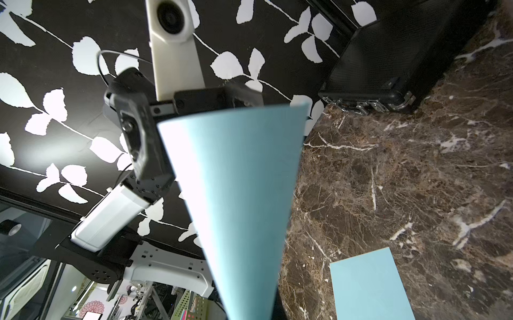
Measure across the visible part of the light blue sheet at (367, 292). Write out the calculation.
Actual span ≈ 11.4 cm
Opposite edges: (335, 301), (402, 283)
Apparent span = √((402 − 335)² + (301 − 283)²) = 69 px
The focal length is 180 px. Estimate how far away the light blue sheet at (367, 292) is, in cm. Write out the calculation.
Depth = focal length × actual span ÷ apparent span = 180 × 11.4 ÷ 69 = 29.7 cm
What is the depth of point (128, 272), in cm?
36.9
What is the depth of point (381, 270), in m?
0.277
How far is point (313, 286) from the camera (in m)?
0.370
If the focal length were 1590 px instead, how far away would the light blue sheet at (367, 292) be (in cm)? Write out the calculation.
Depth = focal length × actual span ÷ apparent span = 1590 × 11.4 ÷ 69 = 262.7 cm
